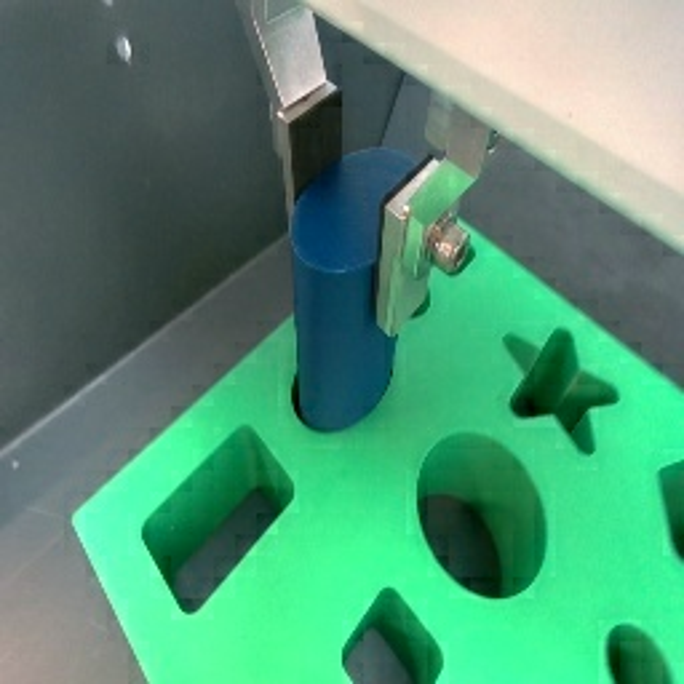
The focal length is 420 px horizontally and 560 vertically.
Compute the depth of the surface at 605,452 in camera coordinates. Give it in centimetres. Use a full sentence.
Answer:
Seen from the camera, the surface at 605,452 lies at a depth of 18.4 cm.
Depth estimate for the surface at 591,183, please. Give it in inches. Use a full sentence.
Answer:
The surface at 591,183 lies at roughly 2.7 in from the camera.
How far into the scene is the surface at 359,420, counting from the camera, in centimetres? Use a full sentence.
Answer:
The depth of the surface at 359,420 is 18.4 cm.
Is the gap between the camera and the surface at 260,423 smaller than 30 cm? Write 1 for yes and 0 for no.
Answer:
1
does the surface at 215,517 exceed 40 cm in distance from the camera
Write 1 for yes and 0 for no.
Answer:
0
